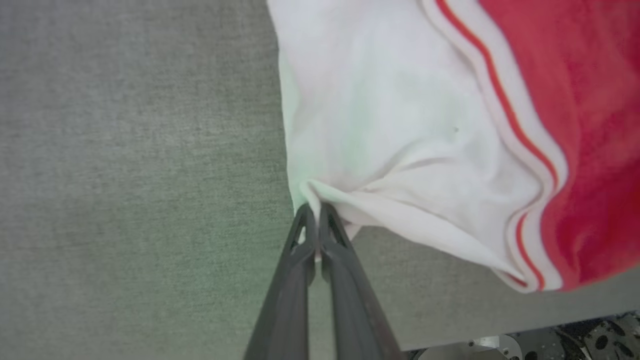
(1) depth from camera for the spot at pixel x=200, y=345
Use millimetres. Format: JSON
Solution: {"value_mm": 124}
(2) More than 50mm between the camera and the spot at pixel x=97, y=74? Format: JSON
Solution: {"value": true}
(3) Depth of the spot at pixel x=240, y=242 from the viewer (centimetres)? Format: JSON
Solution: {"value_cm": 11.4}
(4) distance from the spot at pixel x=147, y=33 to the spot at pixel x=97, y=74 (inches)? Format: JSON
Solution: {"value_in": 1.2}
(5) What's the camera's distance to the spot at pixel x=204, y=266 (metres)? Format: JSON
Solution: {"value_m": 0.116}
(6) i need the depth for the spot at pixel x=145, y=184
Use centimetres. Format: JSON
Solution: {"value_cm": 11.1}
